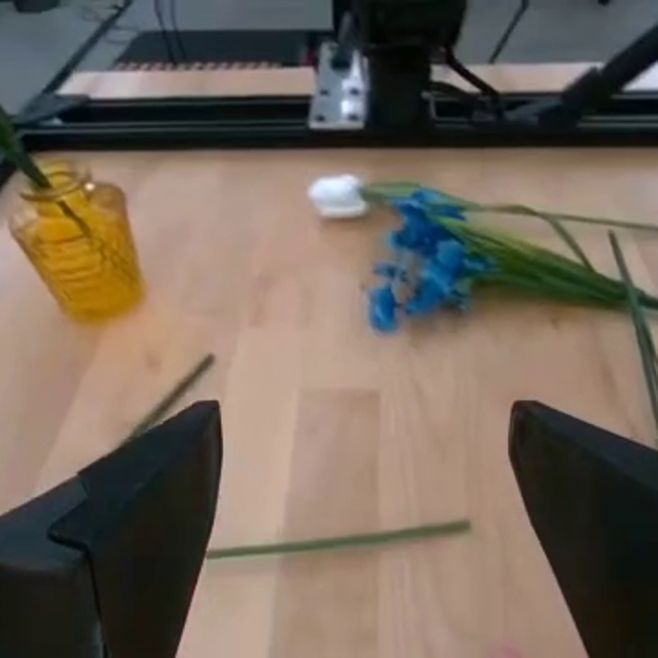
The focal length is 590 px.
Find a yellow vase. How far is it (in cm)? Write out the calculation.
Pixel: (75, 240)
Endpoints: (56, 160), (90, 322)
Apparent size = √((90 − 56)² + (322 − 160)²) = 166 px
Actual size ≈ 10.8 cm
Depth = focal length × actual size / apparent size = 590 × 10.8 / 166 = 38.4 cm
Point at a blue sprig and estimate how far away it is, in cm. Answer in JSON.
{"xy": [419, 275], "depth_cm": 39.5}
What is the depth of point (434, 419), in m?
0.341
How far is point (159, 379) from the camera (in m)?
0.374
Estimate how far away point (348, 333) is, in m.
0.391
